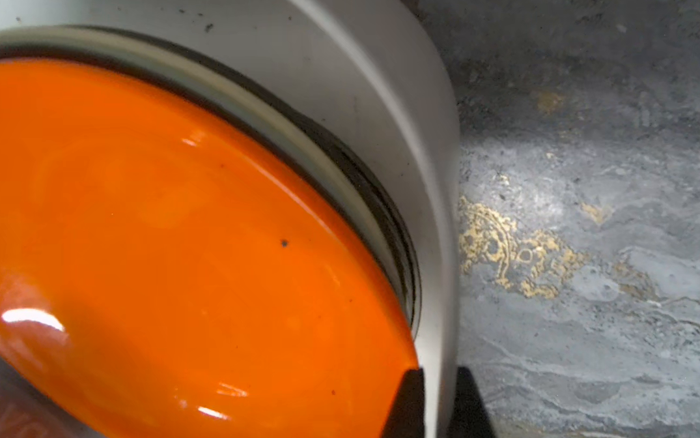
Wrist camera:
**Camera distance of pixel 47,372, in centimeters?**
18.3 cm

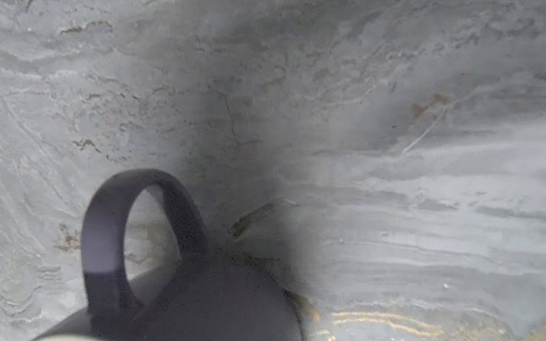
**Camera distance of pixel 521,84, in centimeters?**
14.0 cm

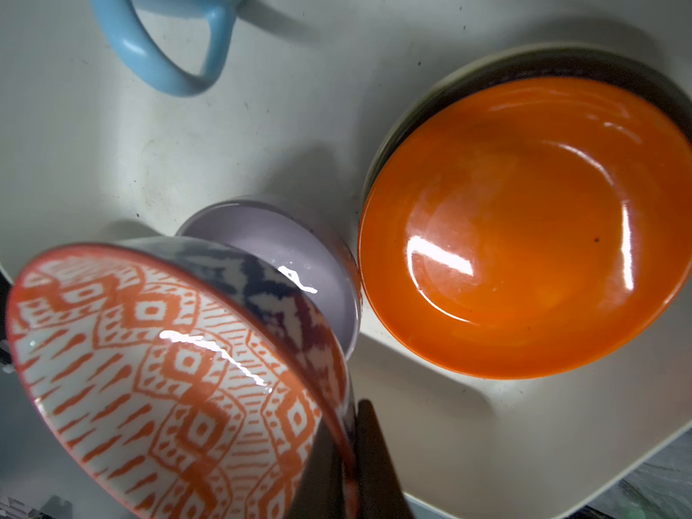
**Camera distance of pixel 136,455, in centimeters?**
12.1 cm

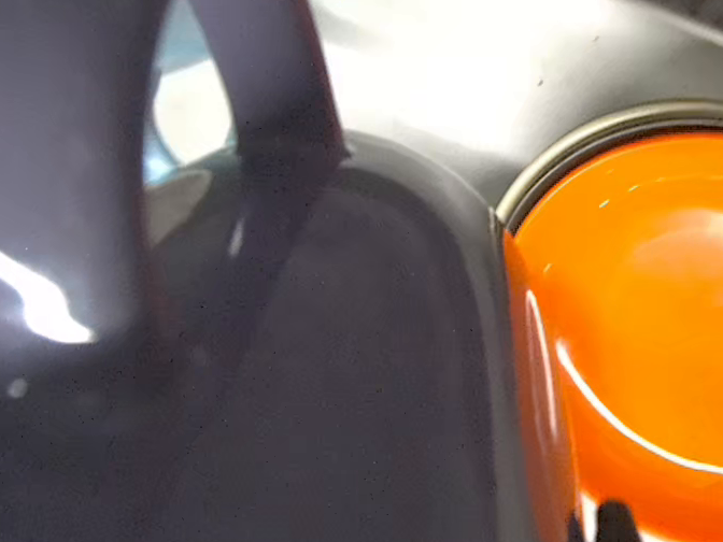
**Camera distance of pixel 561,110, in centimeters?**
26.2 cm

